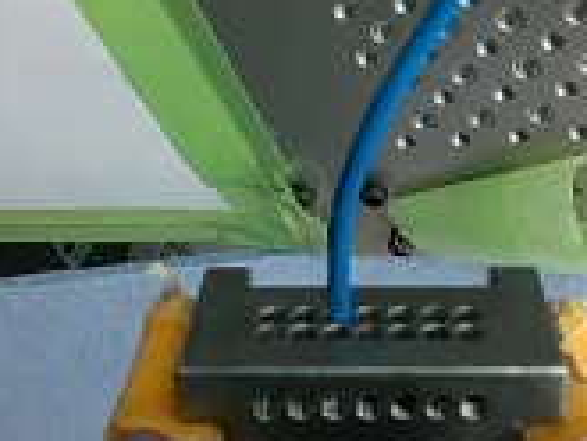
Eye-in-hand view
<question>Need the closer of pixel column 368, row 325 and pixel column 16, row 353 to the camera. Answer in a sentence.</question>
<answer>It looks like pixel column 368, row 325 is nearer.</answer>
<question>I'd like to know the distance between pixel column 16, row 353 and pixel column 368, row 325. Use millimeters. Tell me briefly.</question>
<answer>433 mm or so.</answer>
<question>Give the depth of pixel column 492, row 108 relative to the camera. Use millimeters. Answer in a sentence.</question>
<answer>It's 342 mm away.</answer>
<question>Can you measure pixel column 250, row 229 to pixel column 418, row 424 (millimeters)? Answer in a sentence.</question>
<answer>I'd say 337 mm.</answer>
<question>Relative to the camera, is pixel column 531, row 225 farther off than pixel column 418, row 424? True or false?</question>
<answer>True</answer>
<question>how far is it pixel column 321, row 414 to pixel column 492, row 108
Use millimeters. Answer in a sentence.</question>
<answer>That's roughly 245 mm.</answer>
